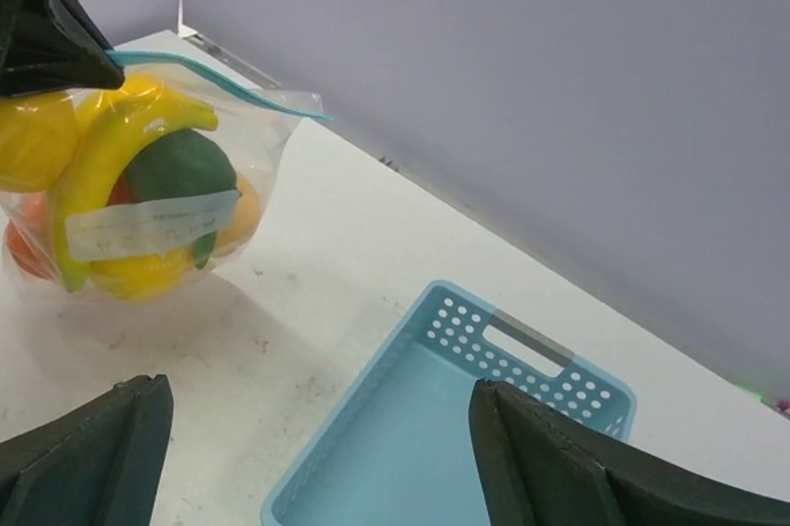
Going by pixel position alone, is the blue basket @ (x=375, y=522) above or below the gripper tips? Below.
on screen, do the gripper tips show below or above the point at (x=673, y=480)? Above.
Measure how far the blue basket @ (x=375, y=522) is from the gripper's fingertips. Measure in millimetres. 364 mm.
